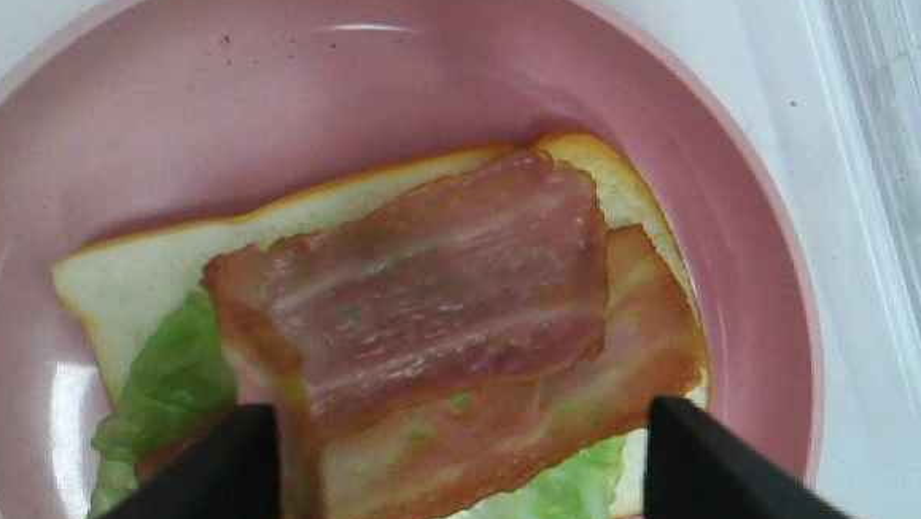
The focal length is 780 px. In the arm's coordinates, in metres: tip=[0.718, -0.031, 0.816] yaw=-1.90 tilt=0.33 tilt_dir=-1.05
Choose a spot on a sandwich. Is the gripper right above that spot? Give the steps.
Sandwich: at (460, 325)
Going straight down, the gripper lands at: (405, 373)
Error right in the image ≈ 0.013 m
Error up in the image ≈ 0.010 m
Image right, in the arm's axes = (cos(yaw), sin(yaw)) = (cos(-1.90), sin(-1.90)) = (-0.323, -0.946)
Image up, in the arm's axes = (-sin(yaw), cos(yaw)) = (0.946, -0.323)
Move = error right · image right + error up · image up = 0.013 · (-0.323, -0.946) + 0.010 · (0.946, -0.323) = (0.005, -0.016) m
New position = tip + move = (0.718, -0.031) + (0.005, -0.016) = (0.723, -0.047) m
Length of the move = √(0.005² + (-0.016)²) = 0.017 m
Lined up (within 0.02 m)? 0.017 < 0.02, so yes
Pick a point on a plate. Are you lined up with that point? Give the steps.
Plate: at (256, 74)
Going straight down, the gripper lands at: (405, 373)
Error right in the image ≈ -0.029 m
Error up in the image ≈ 0.064 m
Image right, in the arm's axes = (cos(yaw), sin(yaw)) = (cos(-1.90), sin(-1.90)) = (-0.323, -0.946)
Image up, in the arm's axes = (-sin(yaw), cos(yaw)) = (0.946, -0.323)
Move = error right · image right + error up · image up = -0.029 · (-0.323, -0.946) + 0.064 · (0.946, -0.323) = (0.070, 0.007) m
New position = tip + move = (0.718, -0.031) + (0.070, 0.007) = (0.788, -0.024) m
Length of the move = √(0.070² + 0.007²) = 0.070 m
Lined up (within 0.02 m)? 0.070 ≥ 0.02, so no
